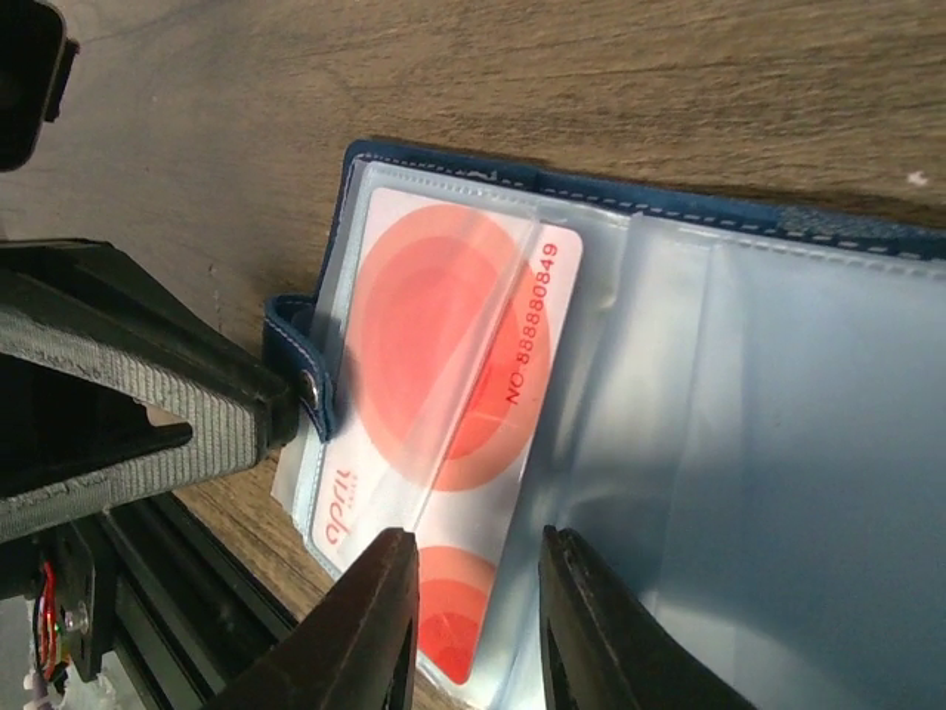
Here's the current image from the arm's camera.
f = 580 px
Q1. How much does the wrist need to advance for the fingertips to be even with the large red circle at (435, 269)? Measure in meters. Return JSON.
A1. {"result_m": 0.03}

